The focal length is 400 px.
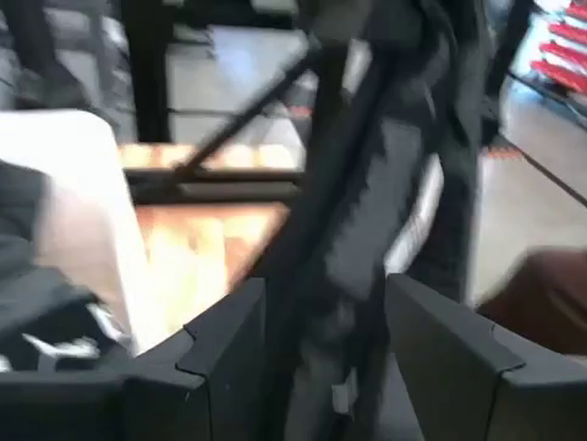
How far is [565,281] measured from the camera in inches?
32.22

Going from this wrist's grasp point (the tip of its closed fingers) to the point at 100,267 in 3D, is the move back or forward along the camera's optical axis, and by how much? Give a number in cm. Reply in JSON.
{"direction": "forward", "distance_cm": 25.5}

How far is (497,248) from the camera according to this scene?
5.660ft

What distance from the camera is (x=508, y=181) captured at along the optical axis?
7.270ft

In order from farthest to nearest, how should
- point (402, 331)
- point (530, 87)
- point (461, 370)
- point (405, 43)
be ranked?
point (530, 87), point (405, 43), point (402, 331), point (461, 370)

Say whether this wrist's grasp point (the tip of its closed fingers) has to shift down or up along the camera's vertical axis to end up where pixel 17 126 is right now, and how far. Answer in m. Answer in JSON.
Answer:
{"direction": "up", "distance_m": 0.098}

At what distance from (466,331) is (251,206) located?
55.3 centimetres

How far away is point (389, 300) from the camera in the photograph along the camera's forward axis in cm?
10.4

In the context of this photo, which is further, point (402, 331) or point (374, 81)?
point (374, 81)

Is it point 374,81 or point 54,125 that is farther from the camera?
point 54,125

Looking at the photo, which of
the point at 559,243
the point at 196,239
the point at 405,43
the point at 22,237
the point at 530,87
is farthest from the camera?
the point at 530,87

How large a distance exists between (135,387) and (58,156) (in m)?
0.365

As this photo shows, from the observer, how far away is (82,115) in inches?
13.81

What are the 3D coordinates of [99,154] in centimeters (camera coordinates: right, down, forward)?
(-17.1, -5.8, 34.9)

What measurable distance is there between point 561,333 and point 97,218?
35.78 inches

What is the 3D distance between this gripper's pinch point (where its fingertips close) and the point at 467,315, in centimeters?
4.0

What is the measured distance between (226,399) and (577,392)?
0.049 meters

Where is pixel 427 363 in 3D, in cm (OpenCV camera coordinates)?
(2.8, 2.9, 8.1)

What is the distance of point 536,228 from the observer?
187.6 centimetres

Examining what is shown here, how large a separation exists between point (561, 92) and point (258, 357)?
3.948m

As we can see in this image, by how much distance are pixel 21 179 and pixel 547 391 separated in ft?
1.238

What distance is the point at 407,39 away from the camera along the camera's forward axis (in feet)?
0.617

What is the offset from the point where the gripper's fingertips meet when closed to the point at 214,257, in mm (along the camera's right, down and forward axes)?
(-113, 28, 408)

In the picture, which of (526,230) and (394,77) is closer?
(394,77)

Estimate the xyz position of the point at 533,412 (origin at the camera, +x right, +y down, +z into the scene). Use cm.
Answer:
(3.2, 2.5, 5.1)

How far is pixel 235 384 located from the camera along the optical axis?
2.72 inches

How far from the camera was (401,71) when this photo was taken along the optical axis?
19.3 centimetres
